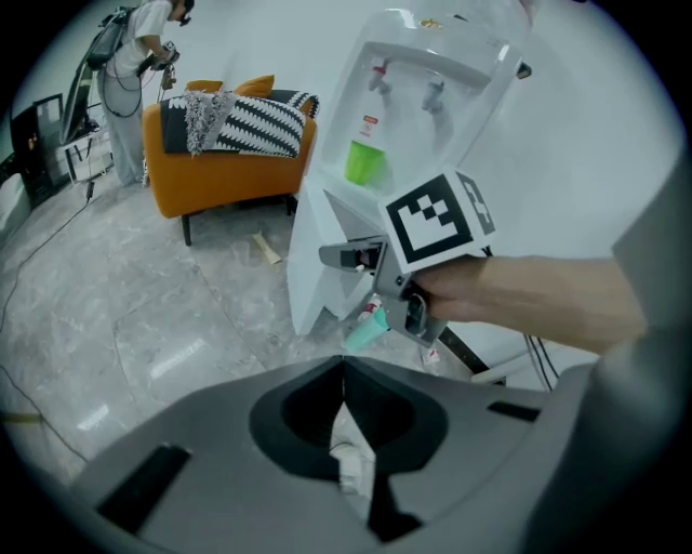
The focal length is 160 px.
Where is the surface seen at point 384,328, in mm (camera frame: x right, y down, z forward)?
(104, 132, 410)

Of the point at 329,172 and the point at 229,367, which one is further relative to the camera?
the point at 229,367

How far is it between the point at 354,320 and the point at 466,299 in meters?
0.538

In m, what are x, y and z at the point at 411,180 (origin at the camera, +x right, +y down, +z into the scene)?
(0.130, -0.192, 0.278)

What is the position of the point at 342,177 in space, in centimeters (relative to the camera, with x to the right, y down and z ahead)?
(-0.5, -19.9, 29.3)

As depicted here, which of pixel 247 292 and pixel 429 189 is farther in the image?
pixel 247 292

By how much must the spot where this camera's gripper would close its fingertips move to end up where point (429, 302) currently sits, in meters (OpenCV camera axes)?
(0.080, -0.028, 0.047)

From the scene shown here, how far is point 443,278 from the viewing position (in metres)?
0.126

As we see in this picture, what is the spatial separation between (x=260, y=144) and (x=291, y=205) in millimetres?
450

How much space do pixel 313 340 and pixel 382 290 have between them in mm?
448

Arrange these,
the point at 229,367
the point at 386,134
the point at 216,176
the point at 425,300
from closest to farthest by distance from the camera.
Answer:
the point at 425,300, the point at 386,134, the point at 229,367, the point at 216,176

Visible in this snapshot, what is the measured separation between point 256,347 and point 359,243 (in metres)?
0.466

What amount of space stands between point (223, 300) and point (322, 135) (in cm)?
57.5

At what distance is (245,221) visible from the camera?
76.6 centimetres

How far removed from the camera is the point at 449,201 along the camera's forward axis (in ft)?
0.310

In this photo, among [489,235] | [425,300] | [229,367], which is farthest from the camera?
[229,367]

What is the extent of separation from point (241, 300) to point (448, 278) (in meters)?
0.599

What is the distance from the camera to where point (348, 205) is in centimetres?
35.1

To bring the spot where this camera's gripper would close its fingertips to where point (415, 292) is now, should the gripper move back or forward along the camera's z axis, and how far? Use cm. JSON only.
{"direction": "forward", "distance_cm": 5.0}

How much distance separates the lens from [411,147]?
24.8cm

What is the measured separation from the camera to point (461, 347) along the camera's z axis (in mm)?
663

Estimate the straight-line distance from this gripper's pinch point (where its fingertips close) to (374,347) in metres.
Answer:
0.535

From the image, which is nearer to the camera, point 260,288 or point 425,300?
point 425,300

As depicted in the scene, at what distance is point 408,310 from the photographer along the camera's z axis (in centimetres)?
16.4

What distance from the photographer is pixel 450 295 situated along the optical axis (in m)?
0.130

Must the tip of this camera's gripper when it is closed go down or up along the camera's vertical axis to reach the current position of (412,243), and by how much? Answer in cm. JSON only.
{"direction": "up", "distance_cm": 7.9}

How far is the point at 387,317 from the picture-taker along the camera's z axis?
0.185 metres
